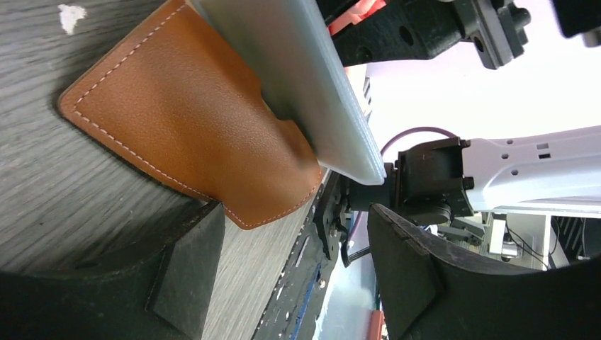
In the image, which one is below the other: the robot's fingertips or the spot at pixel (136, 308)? the spot at pixel (136, 308)
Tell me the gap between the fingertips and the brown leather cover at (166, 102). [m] 0.07
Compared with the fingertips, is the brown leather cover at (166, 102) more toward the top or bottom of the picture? top
